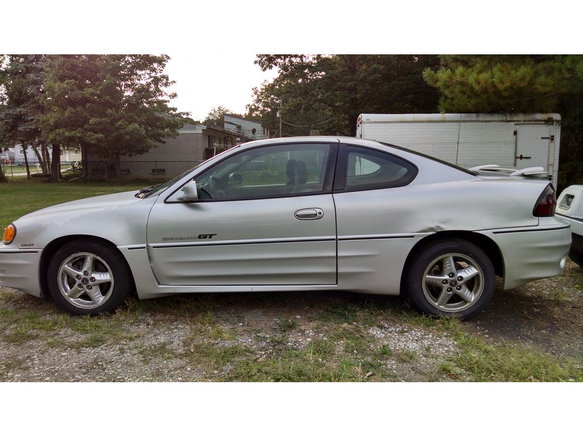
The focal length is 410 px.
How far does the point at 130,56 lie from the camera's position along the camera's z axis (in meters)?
19.6

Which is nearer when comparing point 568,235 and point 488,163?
point 568,235

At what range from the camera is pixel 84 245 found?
144 inches

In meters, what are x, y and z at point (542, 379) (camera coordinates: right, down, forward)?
(1.65, 1.06, 2.72)

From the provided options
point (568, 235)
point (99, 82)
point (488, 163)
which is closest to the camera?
point (568, 235)

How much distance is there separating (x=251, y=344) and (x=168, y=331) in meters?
0.78

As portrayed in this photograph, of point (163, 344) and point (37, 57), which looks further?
point (37, 57)

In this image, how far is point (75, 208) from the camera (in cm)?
385

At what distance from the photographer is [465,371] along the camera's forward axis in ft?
9.34

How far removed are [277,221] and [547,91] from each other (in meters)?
6.93

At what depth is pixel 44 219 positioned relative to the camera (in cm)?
376

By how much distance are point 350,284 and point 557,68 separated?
261 inches

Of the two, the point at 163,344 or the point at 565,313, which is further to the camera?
the point at 565,313

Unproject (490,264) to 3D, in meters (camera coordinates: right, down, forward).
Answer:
(1.70, 0.40, 3.53)

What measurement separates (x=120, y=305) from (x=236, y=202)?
1439 mm

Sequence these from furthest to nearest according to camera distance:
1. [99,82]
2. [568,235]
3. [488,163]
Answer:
1. [99,82]
2. [488,163]
3. [568,235]

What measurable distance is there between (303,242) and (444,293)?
51.2 inches

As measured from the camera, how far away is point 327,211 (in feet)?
11.6

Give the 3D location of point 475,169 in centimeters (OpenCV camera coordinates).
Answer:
(198, -53, 445)

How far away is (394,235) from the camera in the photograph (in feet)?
11.6

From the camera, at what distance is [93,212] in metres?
3.72

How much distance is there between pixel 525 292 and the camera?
4.48 meters

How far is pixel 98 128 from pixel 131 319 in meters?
18.0
